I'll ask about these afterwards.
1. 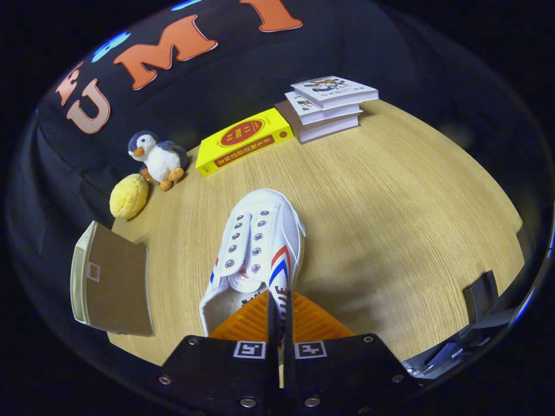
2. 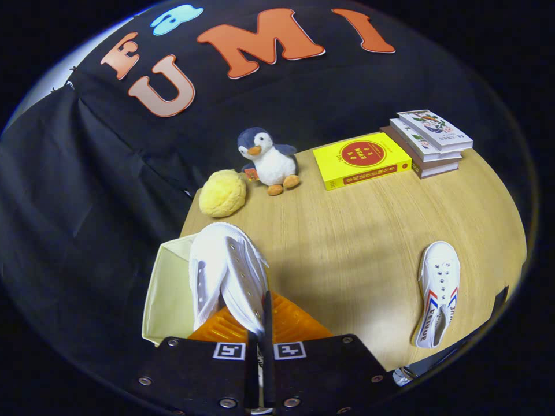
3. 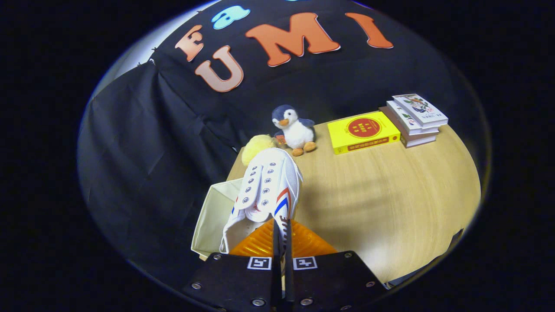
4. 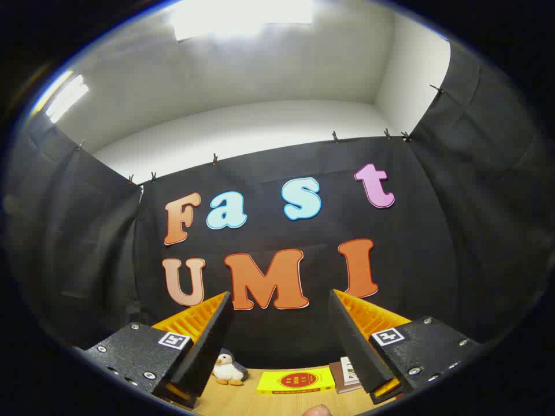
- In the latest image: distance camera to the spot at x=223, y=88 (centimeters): 168.8
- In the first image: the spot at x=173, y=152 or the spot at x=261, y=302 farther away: spot at x=173, y=152
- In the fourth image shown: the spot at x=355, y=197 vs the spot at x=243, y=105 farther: spot at x=243, y=105
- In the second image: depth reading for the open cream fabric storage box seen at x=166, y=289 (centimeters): 31.6
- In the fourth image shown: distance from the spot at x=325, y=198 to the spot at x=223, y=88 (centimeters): 190.4
